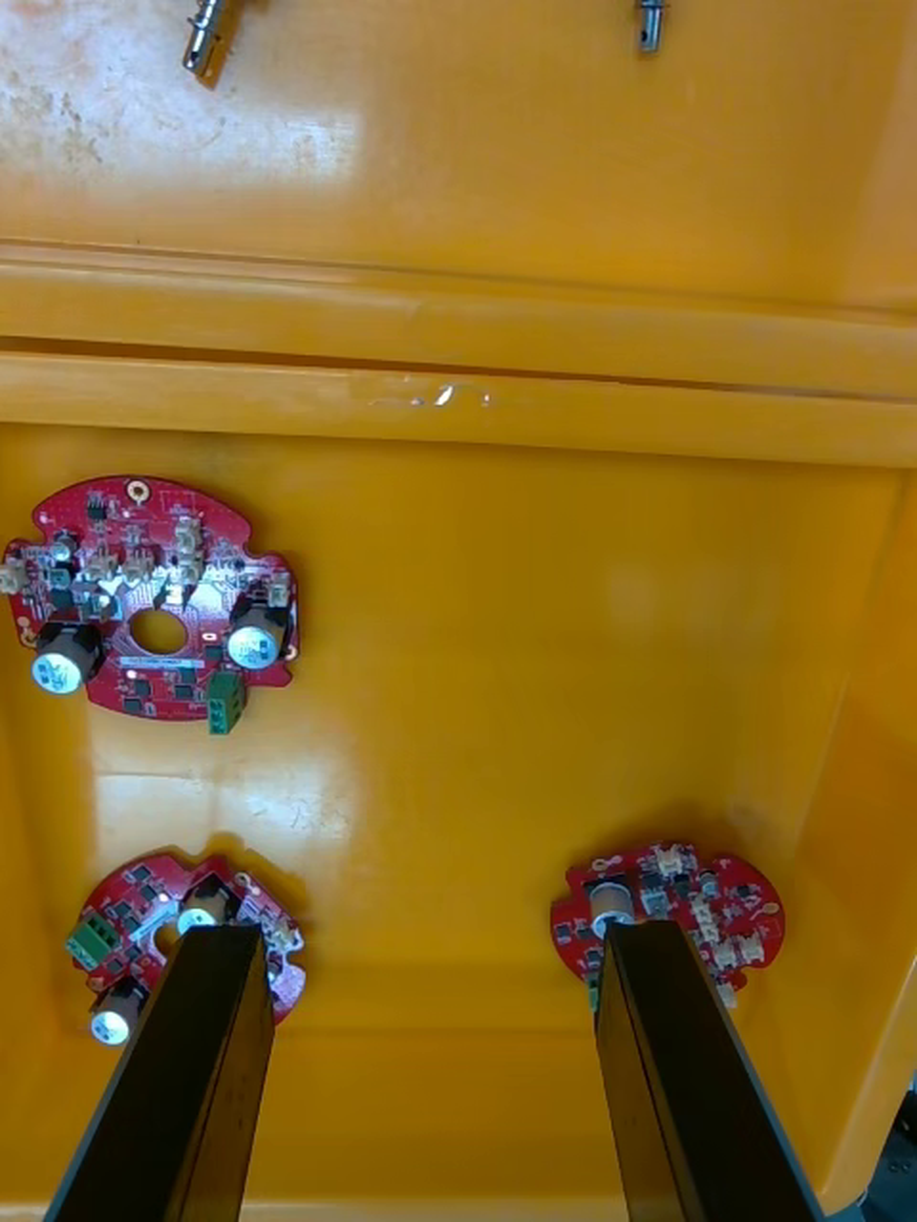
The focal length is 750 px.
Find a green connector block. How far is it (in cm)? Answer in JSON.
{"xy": [224, 694], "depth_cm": 24.4}
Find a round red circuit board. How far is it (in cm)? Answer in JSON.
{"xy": [125, 919], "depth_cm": 29.1}
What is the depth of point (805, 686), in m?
0.269
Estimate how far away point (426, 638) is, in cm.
25.7
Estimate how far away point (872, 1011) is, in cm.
25.1
